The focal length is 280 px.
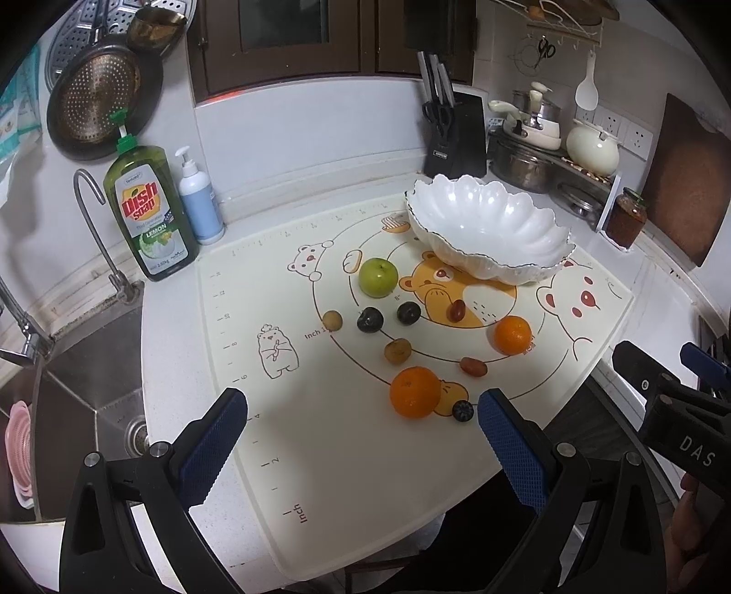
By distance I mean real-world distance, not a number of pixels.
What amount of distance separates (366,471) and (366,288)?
0.207m

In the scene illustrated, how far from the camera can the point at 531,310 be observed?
13.46 inches

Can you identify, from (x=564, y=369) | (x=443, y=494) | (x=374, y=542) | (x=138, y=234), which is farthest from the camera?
(x=138, y=234)

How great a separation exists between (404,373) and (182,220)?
1.332 ft

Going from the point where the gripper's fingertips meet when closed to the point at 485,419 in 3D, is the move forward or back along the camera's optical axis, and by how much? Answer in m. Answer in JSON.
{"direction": "back", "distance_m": 0.031}

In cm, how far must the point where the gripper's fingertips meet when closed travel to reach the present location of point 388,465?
14.0

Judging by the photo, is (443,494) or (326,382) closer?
(443,494)

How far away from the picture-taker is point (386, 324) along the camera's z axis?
0.330 meters

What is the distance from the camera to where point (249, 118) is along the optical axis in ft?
1.305

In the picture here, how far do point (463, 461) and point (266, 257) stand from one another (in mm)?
388

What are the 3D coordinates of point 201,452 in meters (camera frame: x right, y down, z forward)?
(-0.049, 0.043, 0.068)

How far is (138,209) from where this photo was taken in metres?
0.300

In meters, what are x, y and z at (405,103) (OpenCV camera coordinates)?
(0.102, -0.487, 0.526)

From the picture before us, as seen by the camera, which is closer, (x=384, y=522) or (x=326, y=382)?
(x=384, y=522)

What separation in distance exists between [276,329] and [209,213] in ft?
0.882

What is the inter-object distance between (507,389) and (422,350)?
106 millimetres

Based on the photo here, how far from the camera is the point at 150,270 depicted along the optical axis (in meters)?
0.371

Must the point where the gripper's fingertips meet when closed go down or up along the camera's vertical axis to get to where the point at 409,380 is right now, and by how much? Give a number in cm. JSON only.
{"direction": "down", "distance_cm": 2.7}

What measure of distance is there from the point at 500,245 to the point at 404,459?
383 mm

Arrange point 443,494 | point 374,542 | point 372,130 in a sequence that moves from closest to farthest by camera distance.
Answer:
point 374,542 → point 443,494 → point 372,130

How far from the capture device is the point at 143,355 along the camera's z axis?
295mm

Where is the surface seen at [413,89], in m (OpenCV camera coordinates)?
(0.121, -0.521, 0.505)

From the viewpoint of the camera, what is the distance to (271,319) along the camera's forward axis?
337 millimetres

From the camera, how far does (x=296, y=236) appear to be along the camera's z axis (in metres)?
0.458

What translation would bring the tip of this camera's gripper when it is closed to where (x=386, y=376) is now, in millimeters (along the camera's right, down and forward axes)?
(26, 33, 153)

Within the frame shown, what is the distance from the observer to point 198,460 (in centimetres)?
6.5

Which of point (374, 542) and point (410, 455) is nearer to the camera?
point (374, 542)
